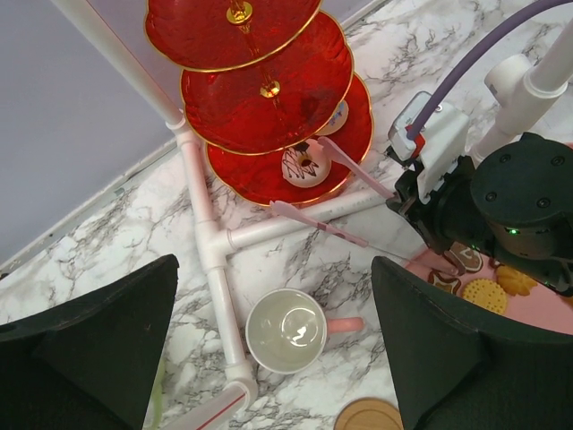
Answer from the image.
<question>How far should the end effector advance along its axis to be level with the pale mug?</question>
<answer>About 0.096 m, forward only.</answer>
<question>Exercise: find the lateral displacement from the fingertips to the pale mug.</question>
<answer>Around 0.005 m to the right.</answer>
